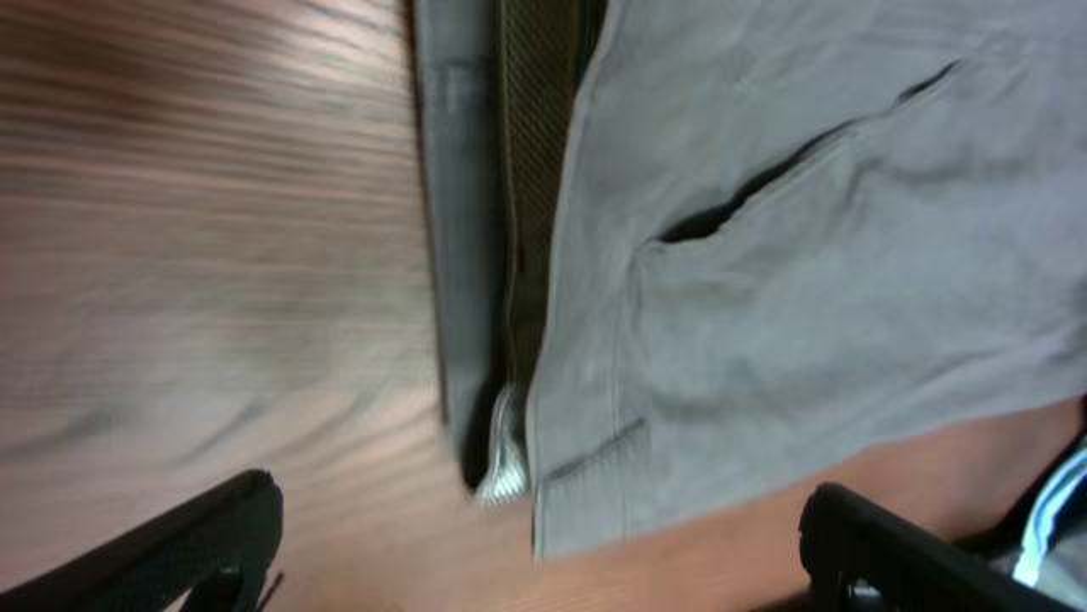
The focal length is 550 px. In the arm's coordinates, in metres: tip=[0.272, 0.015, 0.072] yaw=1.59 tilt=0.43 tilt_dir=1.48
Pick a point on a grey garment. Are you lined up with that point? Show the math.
Grey garment: at (459, 155)
Going straight down, the gripper lands at: (421, 289)
Gap right in the picture ≈ 0.014 m
Gap up in the picture ≈ 0.039 m
Picture right, in the arm's axes = (cos(yaw), sin(yaw)) = (cos(1.59), sin(1.59)) = (-0.019, 1.000)
Picture up, in the arm's axes = (-sin(yaw), cos(yaw)) = (-1.000, -0.019)
Move = gap right · picture right + gap up · picture up = 0.014 · (-0.019, 1.000) + 0.039 · (-1.000, -0.019) = (-0.039, 0.013) m
Goal = tip + move = (0.272, 0.015) + (-0.039, 0.013) = (0.233, 0.028) m
Distance to move = √((-0.039)² + 0.013²) = 0.041 m
Lined up (within 0.02 m)? 0.041 ≥ 0.02, so no
